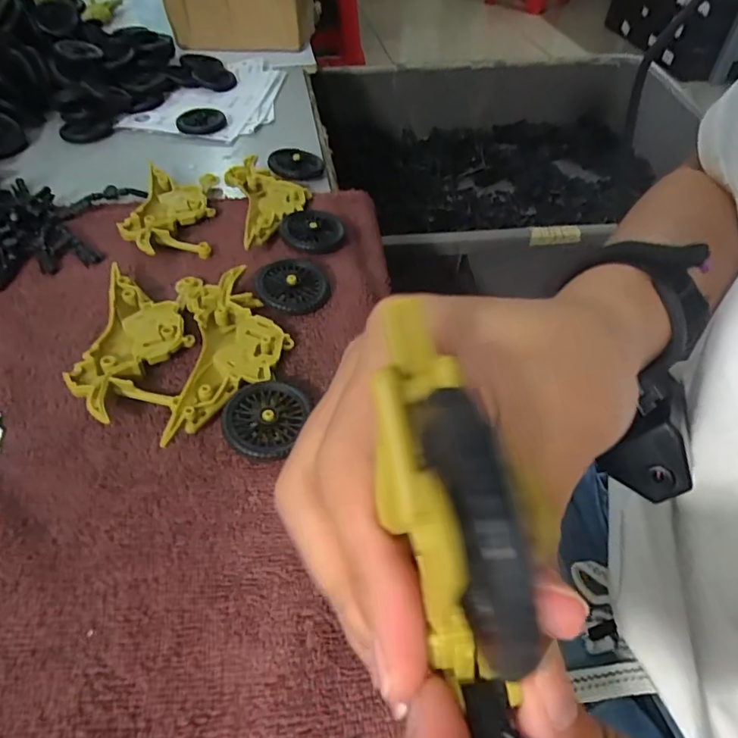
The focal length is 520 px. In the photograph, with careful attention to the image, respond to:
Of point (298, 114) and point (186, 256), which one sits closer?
point (186, 256)

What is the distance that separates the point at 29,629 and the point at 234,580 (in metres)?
0.07

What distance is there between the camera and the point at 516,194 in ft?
2.09

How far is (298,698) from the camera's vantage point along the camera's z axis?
15.7cm

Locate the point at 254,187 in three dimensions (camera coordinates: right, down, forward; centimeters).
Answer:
(-7.6, -12.0, 34.0)

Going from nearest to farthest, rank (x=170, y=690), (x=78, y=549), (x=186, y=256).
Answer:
(x=170, y=690) → (x=78, y=549) → (x=186, y=256)

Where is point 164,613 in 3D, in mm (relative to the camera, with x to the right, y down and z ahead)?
(-69, 83, 175)

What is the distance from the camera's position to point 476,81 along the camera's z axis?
0.66 m

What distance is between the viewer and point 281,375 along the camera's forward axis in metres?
0.24

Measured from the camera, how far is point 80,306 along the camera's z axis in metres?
0.28

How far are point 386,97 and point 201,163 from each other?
38.0 centimetres

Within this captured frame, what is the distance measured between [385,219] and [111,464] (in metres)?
0.45

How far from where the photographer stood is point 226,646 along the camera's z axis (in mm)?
168

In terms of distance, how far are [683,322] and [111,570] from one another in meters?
0.23

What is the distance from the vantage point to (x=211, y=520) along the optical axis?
197mm

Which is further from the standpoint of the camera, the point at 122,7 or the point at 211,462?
the point at 122,7

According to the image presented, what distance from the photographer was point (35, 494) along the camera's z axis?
20.4 centimetres

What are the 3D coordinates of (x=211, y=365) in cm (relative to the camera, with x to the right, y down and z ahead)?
(-7.2, -0.2, 23.5)

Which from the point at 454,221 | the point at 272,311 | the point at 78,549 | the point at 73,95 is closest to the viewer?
the point at 78,549

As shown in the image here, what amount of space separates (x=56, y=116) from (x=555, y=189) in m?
0.53

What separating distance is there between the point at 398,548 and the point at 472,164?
64.0 centimetres

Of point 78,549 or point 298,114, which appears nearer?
point 78,549

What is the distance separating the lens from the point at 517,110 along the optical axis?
2.254 feet
